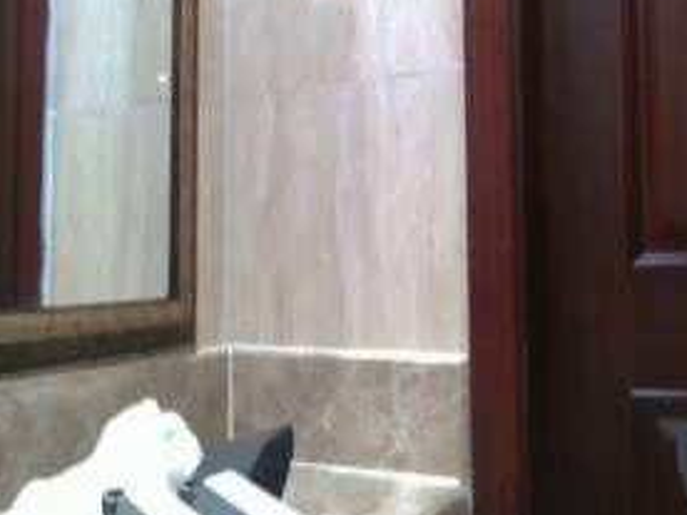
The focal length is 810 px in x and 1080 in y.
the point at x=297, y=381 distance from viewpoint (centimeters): 115.6
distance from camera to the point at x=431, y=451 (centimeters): 105.7
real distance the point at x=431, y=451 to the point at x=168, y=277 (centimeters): 39.2
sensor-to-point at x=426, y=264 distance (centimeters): 108.3
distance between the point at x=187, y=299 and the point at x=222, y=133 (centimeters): 22.3
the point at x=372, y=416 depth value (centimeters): 109.8
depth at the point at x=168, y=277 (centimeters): 112.1
